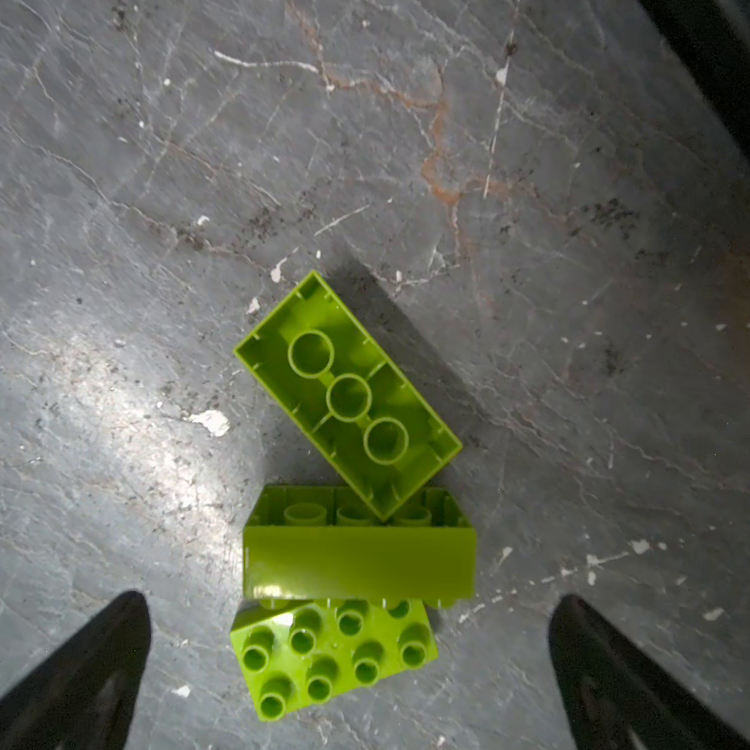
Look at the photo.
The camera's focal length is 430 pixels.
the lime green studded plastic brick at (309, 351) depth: 5 inches
